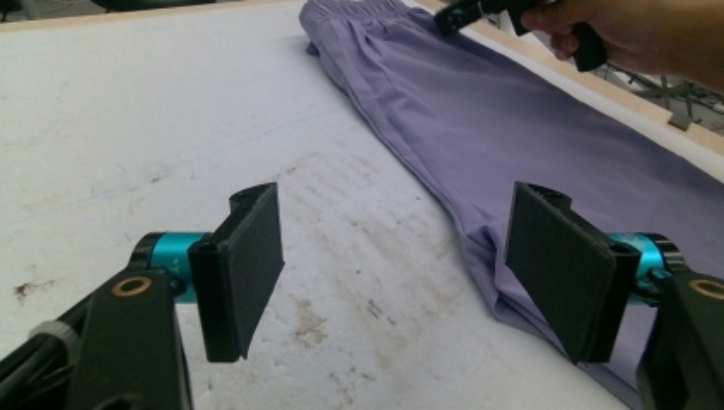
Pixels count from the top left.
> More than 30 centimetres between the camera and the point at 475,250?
no
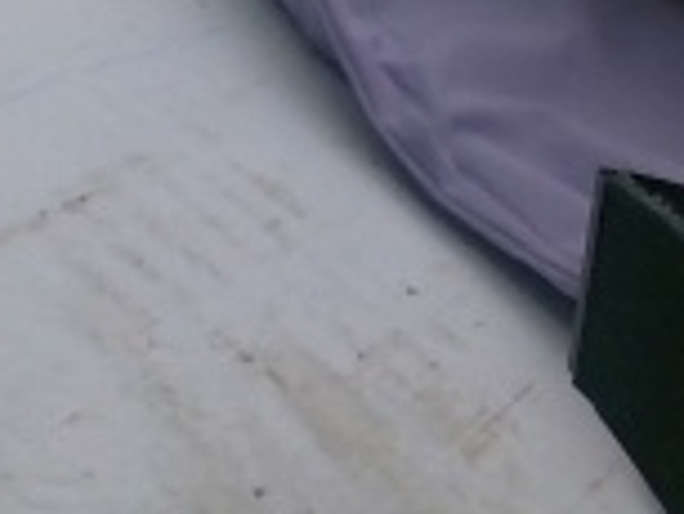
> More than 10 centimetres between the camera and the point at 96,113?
yes
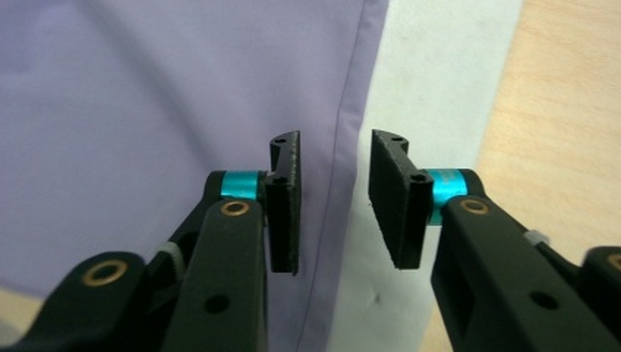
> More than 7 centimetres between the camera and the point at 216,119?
yes
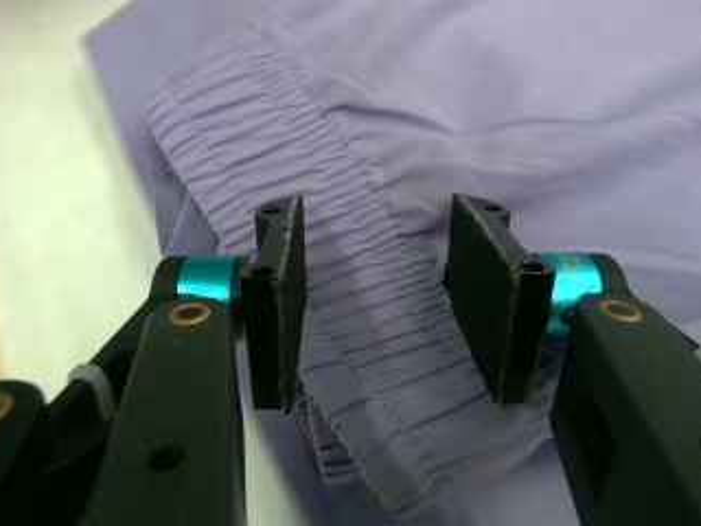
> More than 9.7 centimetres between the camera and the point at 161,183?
yes
